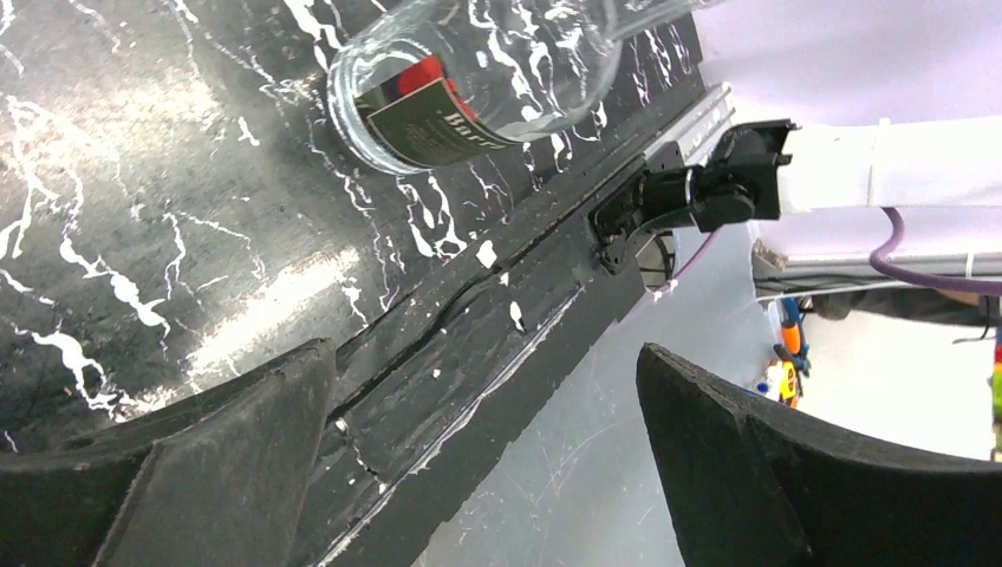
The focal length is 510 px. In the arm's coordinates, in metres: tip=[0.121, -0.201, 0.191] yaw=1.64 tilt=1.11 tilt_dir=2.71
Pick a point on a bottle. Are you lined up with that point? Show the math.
Bottle: pixel (468, 76)
Spot straight below the gripper: (254, 326)
Gap right in the image ≈ 0.046 m
Gap up in the image ≈ 0.115 m
Image right, in the arm's axes = (cos(yaw), sin(yaw)) = (cos(1.64), sin(1.64)) = (-0.069, 0.998)
Image up, in the arm's axes = (-sin(yaw), cos(yaw)) = (-0.998, -0.069)
Move = gap right · image right + gap up · image up = 0.046 · (-0.069, 0.998) + 0.115 · (-0.998, -0.069) = (-0.118, 0.038) m
Goal = tip + move = (0.121, -0.201) + (-0.118, 0.038) = (0.003, -0.163) m
Length of the move = √((-0.118)² + 0.038²) = 0.124 m
Lined up (within 0.02 m)? 0.124 ≥ 0.02, so no
